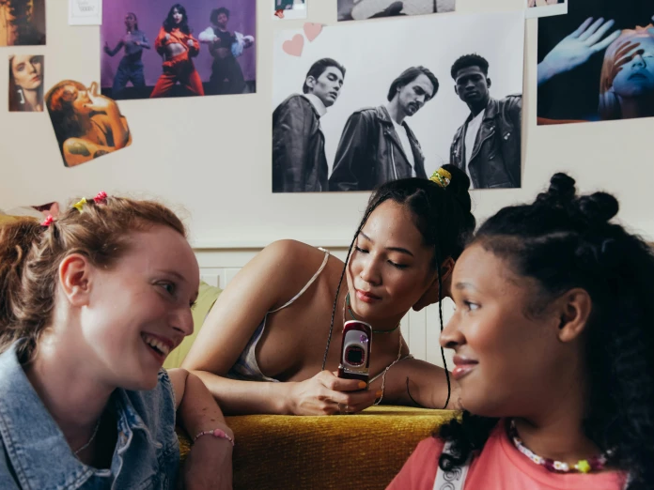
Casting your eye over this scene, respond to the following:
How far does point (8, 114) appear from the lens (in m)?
2.30

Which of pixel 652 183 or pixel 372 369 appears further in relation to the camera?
pixel 652 183

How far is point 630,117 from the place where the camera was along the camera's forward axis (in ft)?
6.08

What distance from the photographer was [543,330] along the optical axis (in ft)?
2.57

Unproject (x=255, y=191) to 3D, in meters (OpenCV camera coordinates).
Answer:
(-0.21, -0.15, 2.12)

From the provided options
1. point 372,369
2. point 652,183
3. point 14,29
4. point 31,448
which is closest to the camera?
point 31,448

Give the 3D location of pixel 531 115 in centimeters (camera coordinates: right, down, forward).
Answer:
(54, -34, 193)

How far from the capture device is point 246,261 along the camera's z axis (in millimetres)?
2076

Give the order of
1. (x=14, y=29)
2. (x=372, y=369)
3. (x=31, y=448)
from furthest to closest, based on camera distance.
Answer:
1. (x=14, y=29)
2. (x=372, y=369)
3. (x=31, y=448)

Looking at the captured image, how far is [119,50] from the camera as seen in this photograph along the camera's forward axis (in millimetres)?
2221

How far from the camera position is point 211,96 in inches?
84.8

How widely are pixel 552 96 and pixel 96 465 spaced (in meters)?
1.49

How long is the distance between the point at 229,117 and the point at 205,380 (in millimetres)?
1075

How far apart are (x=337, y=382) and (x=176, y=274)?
1.11 feet

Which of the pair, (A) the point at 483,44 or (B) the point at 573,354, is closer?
(B) the point at 573,354

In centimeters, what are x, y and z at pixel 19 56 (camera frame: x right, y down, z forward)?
(-95, -58, 228)

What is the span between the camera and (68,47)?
226cm

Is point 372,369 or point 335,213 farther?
point 335,213

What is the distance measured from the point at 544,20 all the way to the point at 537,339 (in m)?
1.38

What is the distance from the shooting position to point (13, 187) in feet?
7.52

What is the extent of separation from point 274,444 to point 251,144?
128 cm

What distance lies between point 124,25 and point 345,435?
1658mm

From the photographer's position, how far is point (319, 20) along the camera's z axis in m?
2.08
